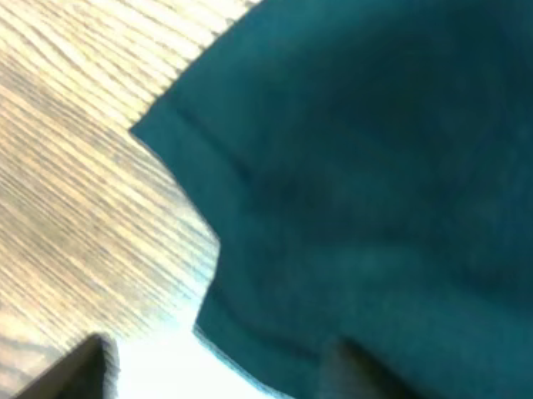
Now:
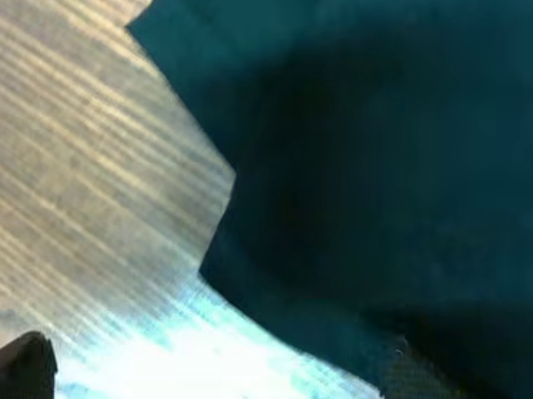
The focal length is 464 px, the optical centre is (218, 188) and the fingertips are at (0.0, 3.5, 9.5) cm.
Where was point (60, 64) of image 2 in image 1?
[82, 149]
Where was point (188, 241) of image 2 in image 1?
[188, 299]
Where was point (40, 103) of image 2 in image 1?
[68, 180]
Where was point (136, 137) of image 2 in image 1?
[144, 211]
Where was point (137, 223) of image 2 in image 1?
[147, 281]
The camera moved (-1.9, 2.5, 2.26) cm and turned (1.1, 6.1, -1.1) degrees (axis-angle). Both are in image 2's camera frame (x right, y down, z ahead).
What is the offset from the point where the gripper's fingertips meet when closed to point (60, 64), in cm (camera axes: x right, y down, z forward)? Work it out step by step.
In image 1: (82, 149)
Lens distortion: small
Corrected for the turn = (82, 149) rotated by (-1.1, -6.1, 1.1) degrees = (27, 153)
Parallax in y = 153 - 64 = 89 px
Pixels from centre = 153 - 188 = -35 px
Depth = (focal length * move down - pixels from centre * move ahead) / parallax = (464 * 2.5 - (-35) * 2.26) / 89 = (1160 - (-79.1)) / 89 = 1239.1 / 89 = 13.9 cm
Right of the camera = (x - centre x) * depth / focal length = (60 - 218) * 13.9 / 464 = -4.7 cm
Down from the camera = (y - centre y) * depth / focal length = (64 - 188) * 13.9 / 464 = -3.7 cm
From the fingertips = (right, down, depth) - fingertips = (-4.7, -3.7, 13.9) - (0.0, 3.5, 9.5) = (-4.7, -7.2, 4.4) cm
Between the fingers? no
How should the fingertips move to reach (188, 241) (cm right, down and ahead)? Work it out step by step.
In image 1: (188, 299)
Lens distortion: small
Corrected for the turn = (188, 299) rotated by (-1.1, -6.1, 1.1) degrees = (135, 309)
Parallax in y = 309 - 241 = 68 px
Pixels from centre = 309 - 188 = 121 px
Depth = (focal length * move down - pixels from centre * move ahead) / parallax = (464 * 2.5 - 121 * 2.26) / 68 = (1160 - 273.46) / 68 = 886.54 / 68 = 13.0 cm
Right of the camera = (x - centre x) * depth / focal length = (188 - 218) * 13.0 / 464 = -0.8 cm
Down from the camera = (y - centre y) * depth / focal length = (241 - 188) * 13.0 / 464 = 1.5 cm
From the fingertips = (right, down, depth) - fingertips = (-0.8, 1.5, 13.0) - (0.0, 3.5, 9.5) = (-0.8, -2.0, 3.5) cm
Between the fingers? no
